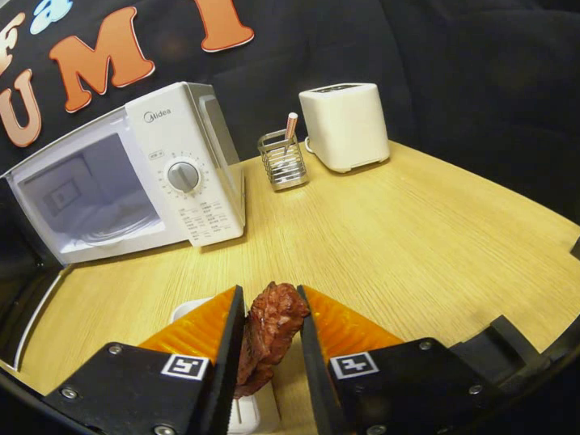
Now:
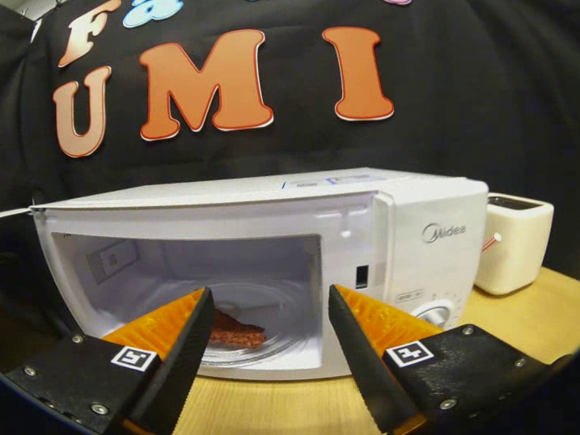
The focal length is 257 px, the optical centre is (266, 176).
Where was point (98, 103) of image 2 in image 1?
[29, 98]
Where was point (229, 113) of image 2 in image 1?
[122, 73]
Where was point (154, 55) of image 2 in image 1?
[58, 49]
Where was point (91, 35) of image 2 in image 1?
[8, 50]
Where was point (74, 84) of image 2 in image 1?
[8, 91]
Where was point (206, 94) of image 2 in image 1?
[103, 65]
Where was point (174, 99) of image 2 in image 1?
[81, 76]
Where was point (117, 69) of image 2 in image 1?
[35, 68]
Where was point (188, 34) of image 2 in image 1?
[80, 25]
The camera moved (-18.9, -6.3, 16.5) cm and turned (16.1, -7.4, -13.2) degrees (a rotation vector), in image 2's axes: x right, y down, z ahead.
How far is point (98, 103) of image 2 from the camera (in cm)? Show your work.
Same point in image 1: (29, 98)
Lens distortion: too large to triangulate
Depth ≈ 60.7 cm
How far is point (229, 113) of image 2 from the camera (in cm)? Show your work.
Same point in image 1: (122, 73)
Lens distortion: too large to triangulate
Depth ≈ 58.6 cm
